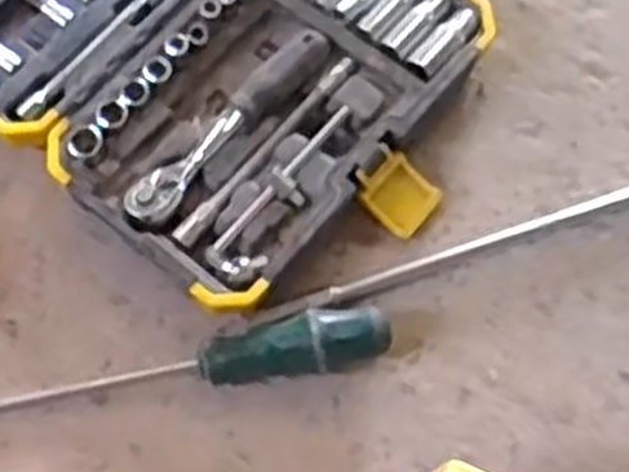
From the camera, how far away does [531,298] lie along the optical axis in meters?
0.57

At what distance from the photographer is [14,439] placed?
52.6 centimetres

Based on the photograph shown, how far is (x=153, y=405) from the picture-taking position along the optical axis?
536 mm

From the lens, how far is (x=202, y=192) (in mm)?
555

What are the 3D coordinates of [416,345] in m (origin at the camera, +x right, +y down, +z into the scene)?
(0.052, 0.057, 0.555)

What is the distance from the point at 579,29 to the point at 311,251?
0.21 meters

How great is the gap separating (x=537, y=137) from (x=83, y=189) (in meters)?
0.26

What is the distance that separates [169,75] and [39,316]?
0.15 metres

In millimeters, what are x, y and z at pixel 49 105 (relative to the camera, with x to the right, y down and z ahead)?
(-149, -74, 569)

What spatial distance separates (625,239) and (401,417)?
158 millimetres

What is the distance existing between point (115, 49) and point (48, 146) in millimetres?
71

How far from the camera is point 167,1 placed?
1.942 ft

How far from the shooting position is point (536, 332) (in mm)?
562

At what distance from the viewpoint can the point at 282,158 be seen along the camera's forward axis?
56.3 cm

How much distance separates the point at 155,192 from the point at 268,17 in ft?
0.45

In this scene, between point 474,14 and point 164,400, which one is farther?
point 474,14

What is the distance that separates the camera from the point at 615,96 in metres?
0.61

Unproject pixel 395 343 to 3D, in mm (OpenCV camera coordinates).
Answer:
(41, 56, 552)

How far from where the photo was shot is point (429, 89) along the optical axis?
57.5 cm
